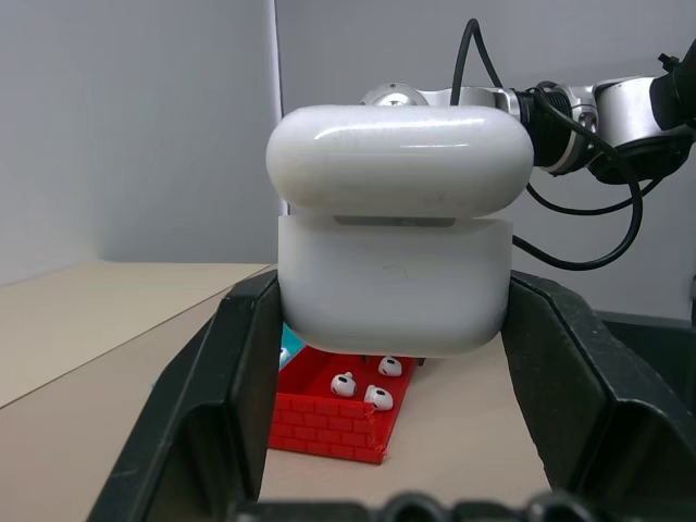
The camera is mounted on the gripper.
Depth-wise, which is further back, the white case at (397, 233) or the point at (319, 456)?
point at (319, 456)
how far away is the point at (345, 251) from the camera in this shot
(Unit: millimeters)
88
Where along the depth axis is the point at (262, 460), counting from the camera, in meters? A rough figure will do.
0.07
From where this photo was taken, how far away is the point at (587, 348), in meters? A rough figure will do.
0.06
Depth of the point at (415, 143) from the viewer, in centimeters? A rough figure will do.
7
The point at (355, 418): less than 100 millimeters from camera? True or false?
false
